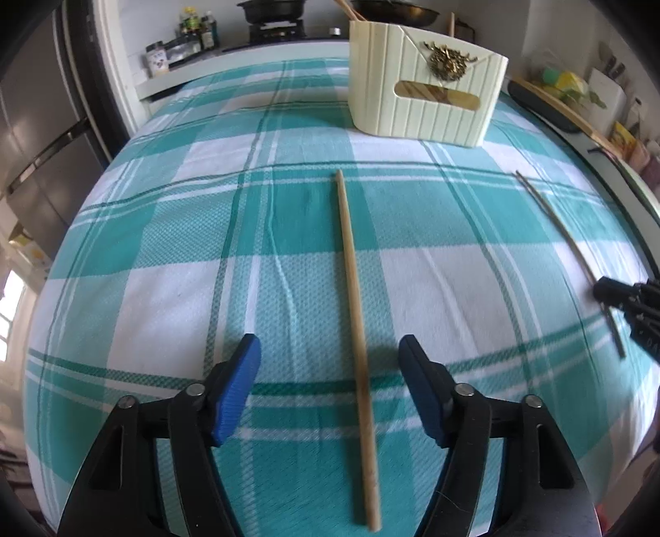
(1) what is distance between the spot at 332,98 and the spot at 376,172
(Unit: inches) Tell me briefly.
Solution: 7.9 inches
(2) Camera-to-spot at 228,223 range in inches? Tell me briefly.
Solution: It's about 6.7 inches away.
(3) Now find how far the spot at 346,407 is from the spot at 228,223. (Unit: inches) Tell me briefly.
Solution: Around 5.5 inches.
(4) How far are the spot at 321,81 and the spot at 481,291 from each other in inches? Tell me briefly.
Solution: 17.2 inches or so.
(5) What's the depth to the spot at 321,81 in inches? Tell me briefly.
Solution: The spot at 321,81 sits about 14.3 inches away.
